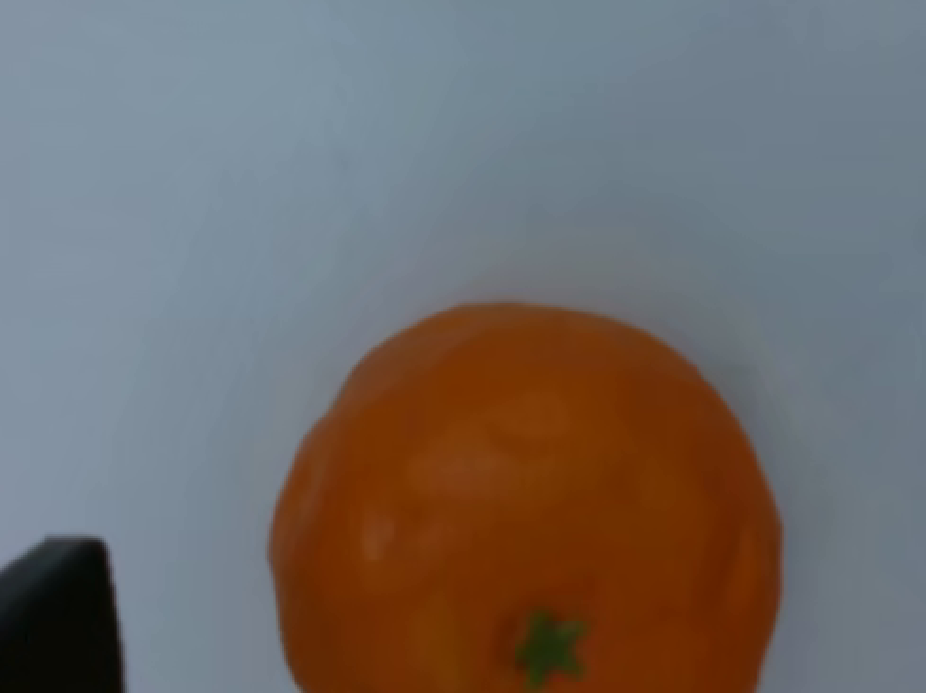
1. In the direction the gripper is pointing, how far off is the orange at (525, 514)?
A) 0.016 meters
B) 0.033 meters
A
